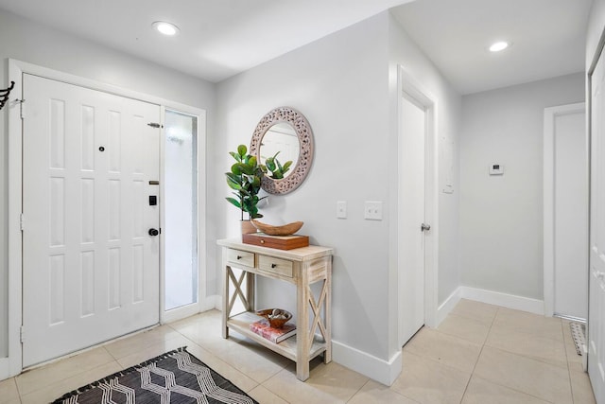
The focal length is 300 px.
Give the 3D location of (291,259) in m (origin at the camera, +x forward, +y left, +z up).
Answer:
(2.02, 0.07, -0.39)

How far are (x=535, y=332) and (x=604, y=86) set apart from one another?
7.15ft

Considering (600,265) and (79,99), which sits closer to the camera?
(600,265)

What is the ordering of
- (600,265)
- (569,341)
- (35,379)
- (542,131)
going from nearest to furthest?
(600,265) < (35,379) < (569,341) < (542,131)

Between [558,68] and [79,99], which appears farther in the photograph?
[558,68]

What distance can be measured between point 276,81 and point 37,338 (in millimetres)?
2690

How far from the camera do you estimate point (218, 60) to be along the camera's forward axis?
2.74 meters

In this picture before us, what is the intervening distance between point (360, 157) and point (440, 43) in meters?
1.20

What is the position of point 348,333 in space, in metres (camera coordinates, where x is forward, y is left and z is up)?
(2.17, -0.33, -0.96)

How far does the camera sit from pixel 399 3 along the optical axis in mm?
1892

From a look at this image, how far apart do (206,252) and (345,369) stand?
5.97 feet

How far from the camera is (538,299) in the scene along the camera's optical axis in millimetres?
3166

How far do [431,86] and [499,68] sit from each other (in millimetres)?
756

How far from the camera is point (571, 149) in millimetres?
2982

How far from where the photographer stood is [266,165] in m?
2.68

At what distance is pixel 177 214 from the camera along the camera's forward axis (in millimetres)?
2980

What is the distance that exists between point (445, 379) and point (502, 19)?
2.49 metres

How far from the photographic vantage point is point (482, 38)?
230 centimetres

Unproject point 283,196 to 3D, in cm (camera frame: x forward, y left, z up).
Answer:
(262, 17, 5)

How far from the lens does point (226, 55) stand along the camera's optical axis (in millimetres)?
2648

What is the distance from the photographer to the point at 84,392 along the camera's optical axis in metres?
1.87

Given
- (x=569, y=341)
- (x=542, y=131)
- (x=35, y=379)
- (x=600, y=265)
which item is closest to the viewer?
(x=600, y=265)
